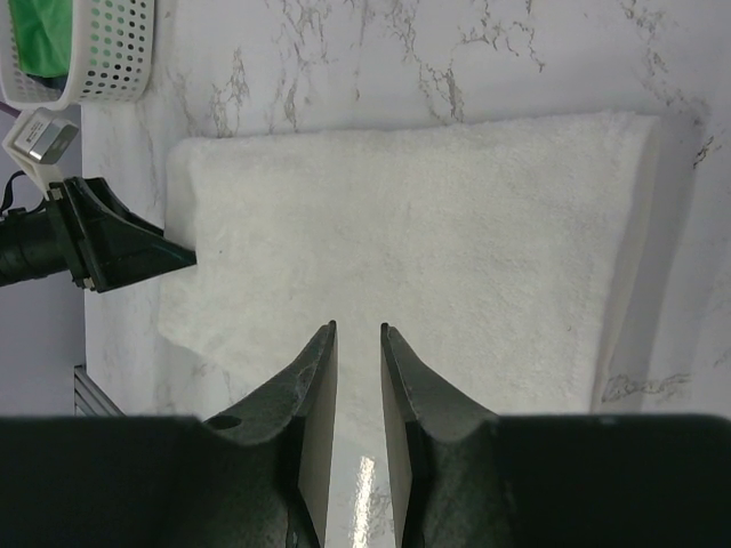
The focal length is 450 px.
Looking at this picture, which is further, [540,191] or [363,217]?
[363,217]

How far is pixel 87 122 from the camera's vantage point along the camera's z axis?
667 mm

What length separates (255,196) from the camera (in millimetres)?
350

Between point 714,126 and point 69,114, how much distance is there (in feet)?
2.78

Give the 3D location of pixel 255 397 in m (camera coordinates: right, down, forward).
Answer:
(-0.022, 0.025, 0.089)

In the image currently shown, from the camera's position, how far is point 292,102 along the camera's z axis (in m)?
0.35

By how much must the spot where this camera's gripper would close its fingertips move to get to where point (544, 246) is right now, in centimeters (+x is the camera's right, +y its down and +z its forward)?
(8.6, -3.4, 5.8)

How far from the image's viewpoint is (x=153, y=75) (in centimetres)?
51.0

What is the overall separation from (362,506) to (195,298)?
24.0cm

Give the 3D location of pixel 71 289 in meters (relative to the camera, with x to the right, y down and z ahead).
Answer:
(-0.518, 0.025, 0.784)

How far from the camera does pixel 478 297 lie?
232 millimetres

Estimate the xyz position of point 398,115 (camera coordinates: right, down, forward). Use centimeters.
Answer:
(2.2, -10.2, 28.7)

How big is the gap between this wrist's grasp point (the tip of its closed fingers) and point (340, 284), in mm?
149

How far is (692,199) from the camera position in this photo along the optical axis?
18.8 cm

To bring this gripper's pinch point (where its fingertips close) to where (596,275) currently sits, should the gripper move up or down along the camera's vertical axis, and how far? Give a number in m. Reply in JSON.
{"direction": "up", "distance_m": 0.020}

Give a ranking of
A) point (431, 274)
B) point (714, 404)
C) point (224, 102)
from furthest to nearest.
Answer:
1. point (224, 102)
2. point (431, 274)
3. point (714, 404)

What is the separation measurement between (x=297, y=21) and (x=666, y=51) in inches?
10.15

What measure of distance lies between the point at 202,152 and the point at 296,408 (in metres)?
0.37

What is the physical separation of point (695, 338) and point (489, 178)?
0.12 m

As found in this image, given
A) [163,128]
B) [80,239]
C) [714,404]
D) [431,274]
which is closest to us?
[714,404]

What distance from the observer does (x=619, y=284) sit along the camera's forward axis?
0.629ft

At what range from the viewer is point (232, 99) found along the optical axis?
40.9 centimetres

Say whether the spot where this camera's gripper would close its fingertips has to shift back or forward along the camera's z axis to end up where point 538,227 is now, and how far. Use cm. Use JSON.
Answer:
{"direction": "forward", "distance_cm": 5.9}

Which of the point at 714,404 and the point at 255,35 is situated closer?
the point at 714,404

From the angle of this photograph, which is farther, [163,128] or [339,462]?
[163,128]

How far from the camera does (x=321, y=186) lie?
0.30m

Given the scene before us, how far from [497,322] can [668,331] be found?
0.244 ft
